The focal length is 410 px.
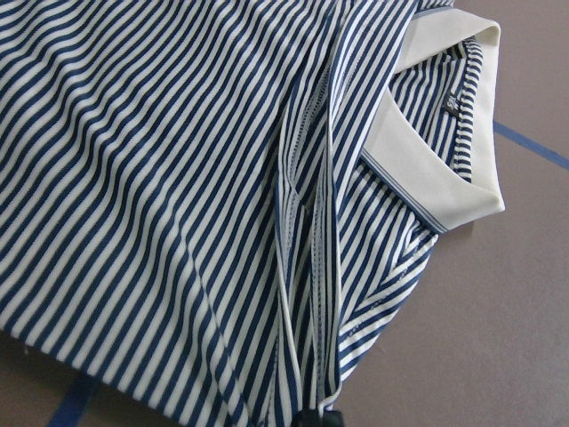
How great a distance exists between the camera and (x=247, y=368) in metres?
0.18

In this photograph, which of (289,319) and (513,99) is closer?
(289,319)

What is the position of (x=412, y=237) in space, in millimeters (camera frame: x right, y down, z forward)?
(70, 14, 228)

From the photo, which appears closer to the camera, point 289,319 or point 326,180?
point 289,319

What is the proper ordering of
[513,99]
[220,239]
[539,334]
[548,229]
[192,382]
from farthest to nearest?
[513,99] → [548,229] → [539,334] → [220,239] → [192,382]

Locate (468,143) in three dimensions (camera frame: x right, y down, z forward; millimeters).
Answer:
(116, -44, 262)

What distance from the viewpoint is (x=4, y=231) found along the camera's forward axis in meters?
0.18

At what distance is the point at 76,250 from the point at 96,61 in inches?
4.29

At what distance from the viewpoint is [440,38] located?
0.964 ft

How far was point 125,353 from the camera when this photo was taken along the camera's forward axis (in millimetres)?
174

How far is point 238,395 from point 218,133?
0.431ft

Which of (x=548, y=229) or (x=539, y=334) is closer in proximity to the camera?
(x=539, y=334)

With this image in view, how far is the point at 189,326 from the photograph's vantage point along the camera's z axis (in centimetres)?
17.9

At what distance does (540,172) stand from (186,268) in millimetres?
252

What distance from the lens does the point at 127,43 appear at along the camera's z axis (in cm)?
23.6

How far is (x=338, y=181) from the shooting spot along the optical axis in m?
0.23

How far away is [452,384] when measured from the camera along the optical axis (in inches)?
8.23

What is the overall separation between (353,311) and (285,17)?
0.622 ft

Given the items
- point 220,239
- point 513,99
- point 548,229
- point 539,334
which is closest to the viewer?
point 220,239

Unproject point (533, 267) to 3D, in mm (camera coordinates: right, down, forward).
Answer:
(153, 34, 254)

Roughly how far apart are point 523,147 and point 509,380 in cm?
16.4

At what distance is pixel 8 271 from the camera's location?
178 mm

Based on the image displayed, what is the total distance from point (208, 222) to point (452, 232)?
0.15 meters
